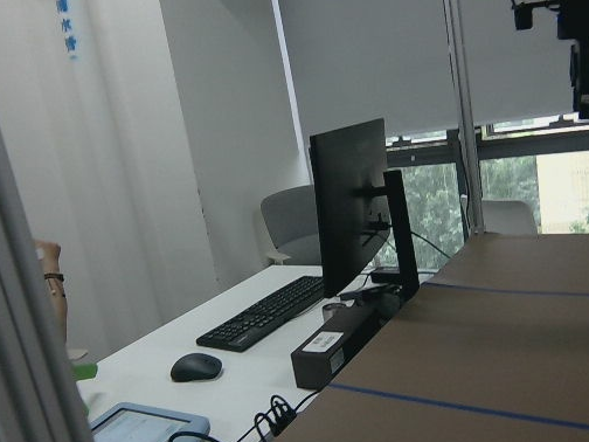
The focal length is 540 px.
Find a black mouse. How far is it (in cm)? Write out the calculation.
Location: (196, 366)
Edge pixels: (172, 369), (221, 364)
Apparent size = √((221 − 172)² + (369 − 364)²) = 49 px
Physical size ≈ 9.5 cm
Distance = focal length × physical size / apparent size = 540 × 9.5 / 49 = 104.7 cm
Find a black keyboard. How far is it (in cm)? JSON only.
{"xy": [299, 294], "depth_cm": 135.3}
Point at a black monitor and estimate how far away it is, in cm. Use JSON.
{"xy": [360, 197], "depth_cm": 116.4}
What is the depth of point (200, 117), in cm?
229.6
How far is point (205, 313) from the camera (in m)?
1.370
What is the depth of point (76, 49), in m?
2.222
